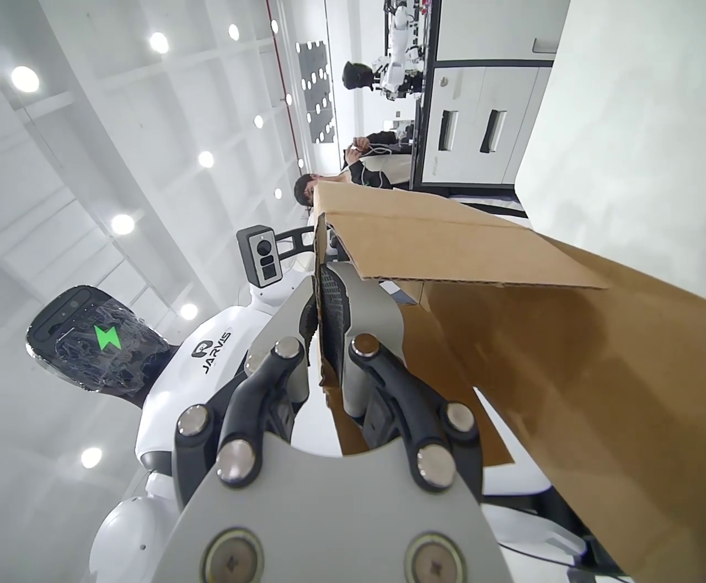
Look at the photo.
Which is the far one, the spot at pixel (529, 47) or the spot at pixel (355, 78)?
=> the spot at pixel (355, 78)
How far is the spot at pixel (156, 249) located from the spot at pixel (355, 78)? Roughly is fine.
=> 287 centimetres
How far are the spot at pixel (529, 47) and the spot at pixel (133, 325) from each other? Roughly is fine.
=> 104 centimetres
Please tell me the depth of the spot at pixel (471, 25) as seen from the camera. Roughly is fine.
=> 57 centimetres
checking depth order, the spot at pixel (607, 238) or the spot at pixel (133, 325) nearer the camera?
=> the spot at pixel (607, 238)
